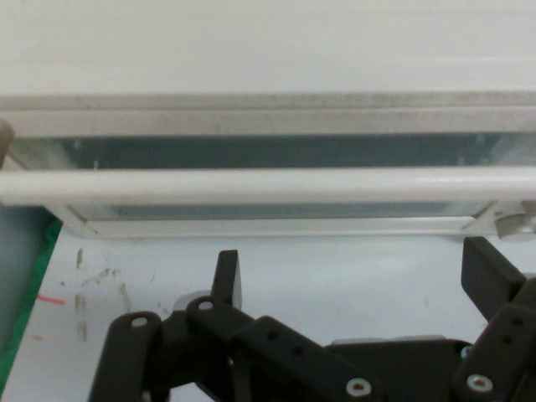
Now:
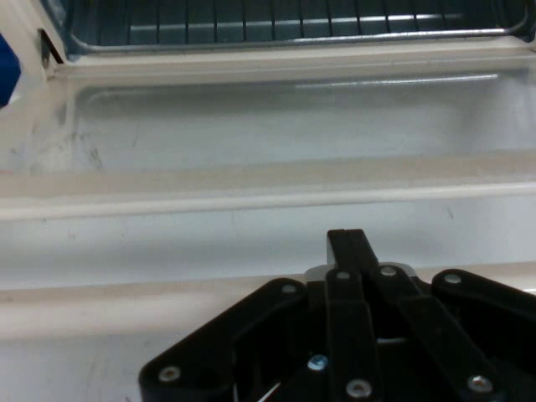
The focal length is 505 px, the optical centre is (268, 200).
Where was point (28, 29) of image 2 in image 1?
[77, 216]
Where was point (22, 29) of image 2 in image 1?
[73, 217]
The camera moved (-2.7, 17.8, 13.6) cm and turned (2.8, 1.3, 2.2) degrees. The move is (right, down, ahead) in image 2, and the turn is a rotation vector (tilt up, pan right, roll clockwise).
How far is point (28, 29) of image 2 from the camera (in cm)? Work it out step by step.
In image 1: (77, 216)
Lens distortion: small
Without the rotation = (77, 216) rotated by (-2.8, -1.3, -2.2) degrees = (64, 249)
Shift in y = 249 - 29 = 220 px
Pixels from centre = 249 - 200 = 49 px
Depth = (focal length · move down - pixels from centre · move ahead) / shift = (505 · 17.8 - 49 · 13.6) / 220 = (8989 - 666.4) / 220 = 8322.6 / 220 = 37.8 cm
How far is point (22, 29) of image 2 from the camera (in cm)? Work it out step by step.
In image 1: (73, 217)
Lens distortion: small
Without the rotation = (73, 217) rotated by (-2.8, -1.3, -2.2) degrees = (60, 250)
Shift in y = 250 - 29 = 221 px
Pixels from centre = 250 - 200 = 50 px
Depth = (focal length · move down - pixels from centre · move ahead) / shift = (505 · 17.8 - 50 · 13.6) / 221 = (8989 - 680) / 221 = 8309 / 221 = 37.6 cm
